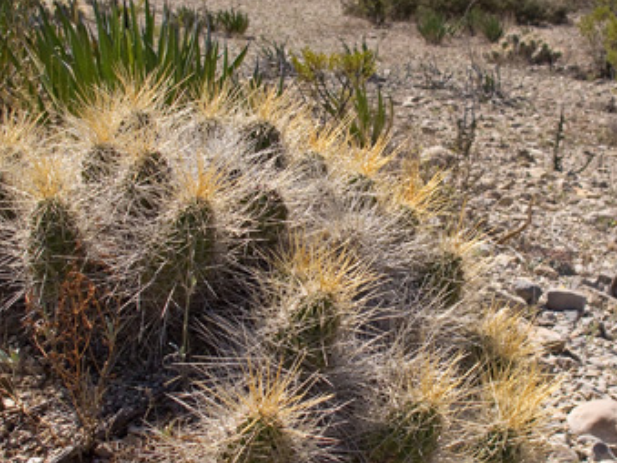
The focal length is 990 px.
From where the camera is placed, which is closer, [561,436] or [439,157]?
[561,436]

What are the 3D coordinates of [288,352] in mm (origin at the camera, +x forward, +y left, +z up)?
(2881, 59, -356)

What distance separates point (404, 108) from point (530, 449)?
562 centimetres

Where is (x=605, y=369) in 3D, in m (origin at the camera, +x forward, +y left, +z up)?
(4.80, -1.45, -0.67)

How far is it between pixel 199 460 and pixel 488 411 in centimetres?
95

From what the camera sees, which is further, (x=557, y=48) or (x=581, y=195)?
(x=557, y=48)

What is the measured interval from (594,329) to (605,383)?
475mm

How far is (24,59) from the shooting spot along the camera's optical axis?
565 cm

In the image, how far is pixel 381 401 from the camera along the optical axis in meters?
2.87

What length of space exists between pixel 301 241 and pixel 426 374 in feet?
2.27

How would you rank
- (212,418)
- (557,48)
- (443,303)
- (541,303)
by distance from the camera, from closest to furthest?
(212,418), (443,303), (541,303), (557,48)

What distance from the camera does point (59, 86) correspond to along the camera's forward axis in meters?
4.87

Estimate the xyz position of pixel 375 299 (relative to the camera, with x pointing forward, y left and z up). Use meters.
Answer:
(3.40, -0.23, -0.24)

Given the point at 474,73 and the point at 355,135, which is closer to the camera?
the point at 355,135

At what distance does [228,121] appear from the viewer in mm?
3785

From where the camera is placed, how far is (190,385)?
3.15 metres

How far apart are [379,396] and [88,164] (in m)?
1.29

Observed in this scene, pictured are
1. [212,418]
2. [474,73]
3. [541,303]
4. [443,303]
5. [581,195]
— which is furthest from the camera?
[474,73]

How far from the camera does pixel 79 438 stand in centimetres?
291

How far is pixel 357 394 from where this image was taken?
290 centimetres

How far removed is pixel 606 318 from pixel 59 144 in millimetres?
3104

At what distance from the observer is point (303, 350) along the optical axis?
284 cm

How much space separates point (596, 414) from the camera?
4258mm
